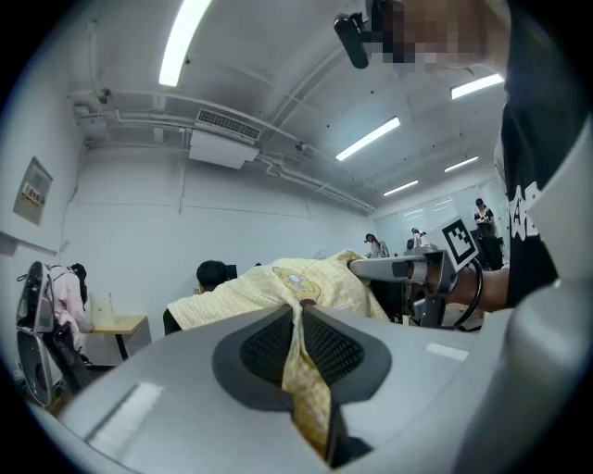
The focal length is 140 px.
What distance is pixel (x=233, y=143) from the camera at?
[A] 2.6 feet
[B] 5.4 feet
[B] 5.4 feet

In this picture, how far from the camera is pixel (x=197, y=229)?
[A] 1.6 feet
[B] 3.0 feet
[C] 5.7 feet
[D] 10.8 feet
[C] 5.7 feet

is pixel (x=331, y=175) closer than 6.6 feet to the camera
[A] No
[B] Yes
[A] No

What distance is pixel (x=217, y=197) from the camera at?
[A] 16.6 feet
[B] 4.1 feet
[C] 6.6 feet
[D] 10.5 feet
[C] 6.6 feet

